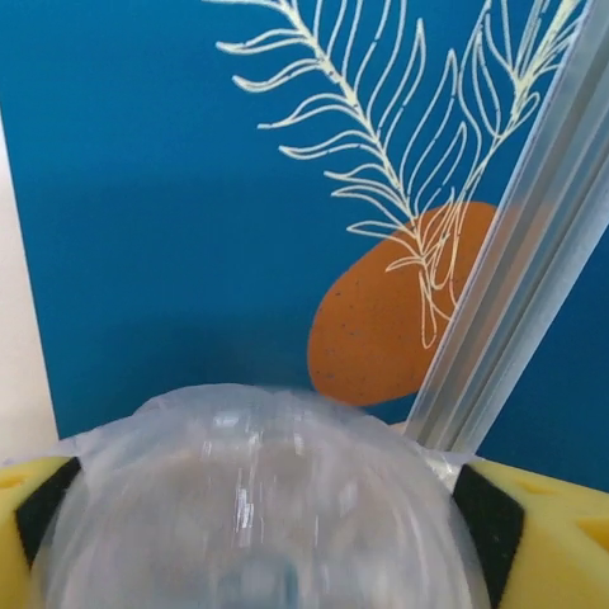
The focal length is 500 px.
Q1. fingertips—the metal post seen at (542, 253) distance? I need it in inches.
A1. Around 10.0 in to the metal post seen at (542, 253).

